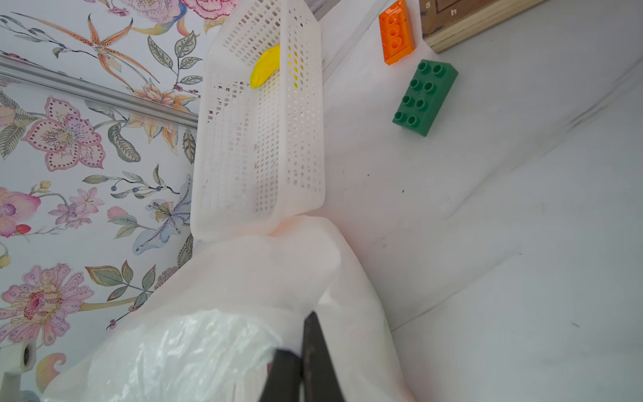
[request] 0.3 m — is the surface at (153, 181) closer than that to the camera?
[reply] Nope
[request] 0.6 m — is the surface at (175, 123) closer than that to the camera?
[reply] Nope
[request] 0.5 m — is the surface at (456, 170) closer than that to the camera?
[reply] Yep
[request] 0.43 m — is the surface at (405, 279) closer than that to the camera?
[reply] Yep
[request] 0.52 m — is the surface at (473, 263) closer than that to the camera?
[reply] Yep
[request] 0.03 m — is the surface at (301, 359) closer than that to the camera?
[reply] Nope
